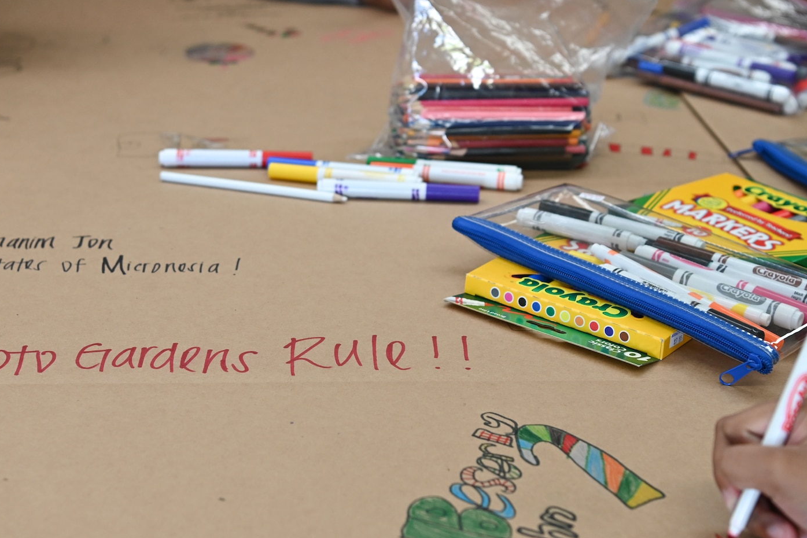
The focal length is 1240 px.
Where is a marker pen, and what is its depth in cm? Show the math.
Pixel: (619, 223)
Opposite edges: (537, 203), (704, 243)
Apparent size = sqrt((704 - 537)^2 + (243 - 203)^2) = 172 px
Physical size ≈ 11.9 cm
Distance from the camera = focal length * physical size / apparent size = 1240 * 11.9 / 172 = 85.8 cm
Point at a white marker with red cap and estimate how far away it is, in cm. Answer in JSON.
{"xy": [789, 403], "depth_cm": 62.7}
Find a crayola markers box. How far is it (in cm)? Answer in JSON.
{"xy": [766, 219], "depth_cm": 89.7}
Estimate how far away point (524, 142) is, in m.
0.999
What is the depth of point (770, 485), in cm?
62.2
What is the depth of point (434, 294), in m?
0.831
